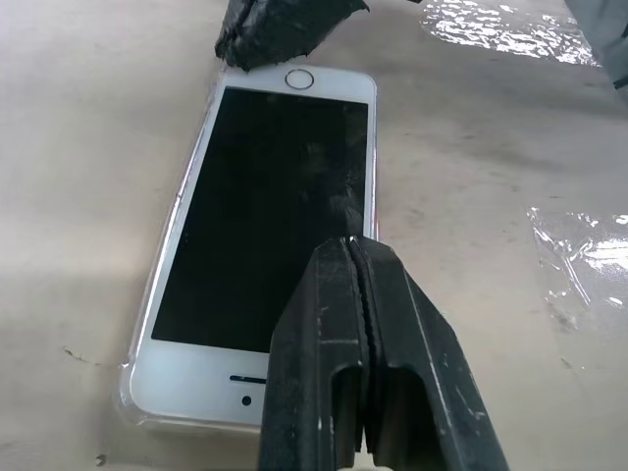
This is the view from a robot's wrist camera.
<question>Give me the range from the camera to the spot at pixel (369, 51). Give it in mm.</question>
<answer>169 mm</answer>
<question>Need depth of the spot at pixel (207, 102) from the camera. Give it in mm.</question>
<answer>136 mm</answer>
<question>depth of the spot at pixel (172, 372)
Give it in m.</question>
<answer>0.089 m</answer>
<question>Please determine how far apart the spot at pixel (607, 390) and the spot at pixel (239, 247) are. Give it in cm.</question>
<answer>10.5 cm</answer>
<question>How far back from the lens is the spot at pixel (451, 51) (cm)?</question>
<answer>17.7 cm</answer>
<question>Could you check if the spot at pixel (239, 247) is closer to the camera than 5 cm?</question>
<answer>No</answer>
